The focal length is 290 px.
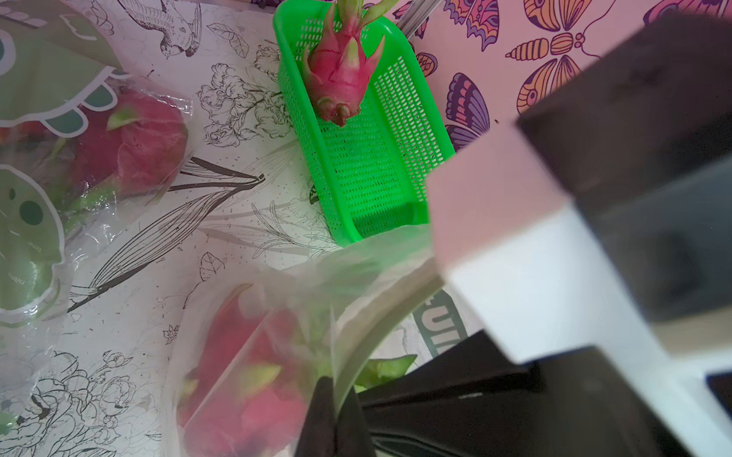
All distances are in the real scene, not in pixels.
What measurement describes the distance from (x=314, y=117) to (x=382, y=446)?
34.0 cm

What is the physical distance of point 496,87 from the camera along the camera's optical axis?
0.64 meters

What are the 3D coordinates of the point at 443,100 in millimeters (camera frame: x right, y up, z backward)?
(182, 291, -731)

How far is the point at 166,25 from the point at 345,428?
1.729 ft

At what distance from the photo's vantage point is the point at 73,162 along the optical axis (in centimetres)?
22.2

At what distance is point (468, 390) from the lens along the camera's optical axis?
10.7cm

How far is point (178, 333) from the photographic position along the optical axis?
0.30 meters

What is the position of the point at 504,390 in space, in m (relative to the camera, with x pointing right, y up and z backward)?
(0.045, -0.051, -0.103)

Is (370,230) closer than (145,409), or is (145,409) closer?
(145,409)

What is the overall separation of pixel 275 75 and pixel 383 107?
0.21 meters

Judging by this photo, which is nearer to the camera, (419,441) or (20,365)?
(419,441)

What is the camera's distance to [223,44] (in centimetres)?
43.4

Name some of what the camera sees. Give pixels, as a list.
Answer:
- dragon fruit [248,394]
- zip-top bag [340,266]

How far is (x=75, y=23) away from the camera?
0.783ft

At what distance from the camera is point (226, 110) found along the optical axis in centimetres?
40.8

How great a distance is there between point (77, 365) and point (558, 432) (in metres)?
0.37

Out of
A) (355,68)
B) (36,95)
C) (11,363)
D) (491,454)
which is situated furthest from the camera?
(355,68)

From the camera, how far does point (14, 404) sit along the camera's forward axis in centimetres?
22.2
